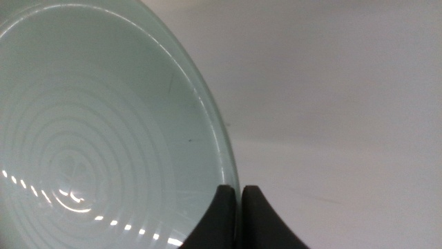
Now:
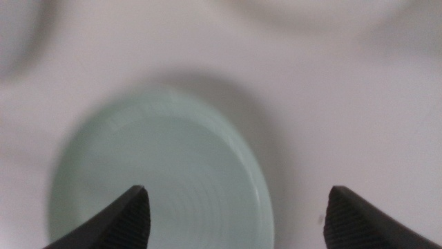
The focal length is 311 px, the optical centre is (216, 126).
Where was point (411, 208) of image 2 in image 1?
[280, 106]
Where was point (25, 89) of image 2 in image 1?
out of view
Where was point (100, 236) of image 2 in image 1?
on the gripper
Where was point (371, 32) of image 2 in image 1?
out of view
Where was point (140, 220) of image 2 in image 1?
on the gripper
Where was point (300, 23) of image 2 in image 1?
out of view
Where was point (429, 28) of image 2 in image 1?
out of view
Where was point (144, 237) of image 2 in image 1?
on the gripper
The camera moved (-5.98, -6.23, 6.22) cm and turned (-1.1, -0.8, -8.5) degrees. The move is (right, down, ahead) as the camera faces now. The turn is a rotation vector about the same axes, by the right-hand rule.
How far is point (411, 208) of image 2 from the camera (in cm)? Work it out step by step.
Same point in image 1: (280, 106)
Lens distortion: small
With the camera's turn undone = (280, 106) rotated by (1.1, 0.8, 8.5) degrees = (287, 110)
Disparity in x = 287 - 411 = -124 px
Pixels from centre = 287 - 216 = 71 px
Depth = (focal length * move right - pixels from centre * move ahead) / disparity = (311 * (-5.98) - 71 * 6.22) / (-124) = (-1859.78 - 441.62) / (-124) = -2301.4 / (-124) = 18.6 cm
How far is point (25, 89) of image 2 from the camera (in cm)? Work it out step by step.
Same point in image 1: out of view, so can't triangulate
Estimated depth: about 27.2 cm
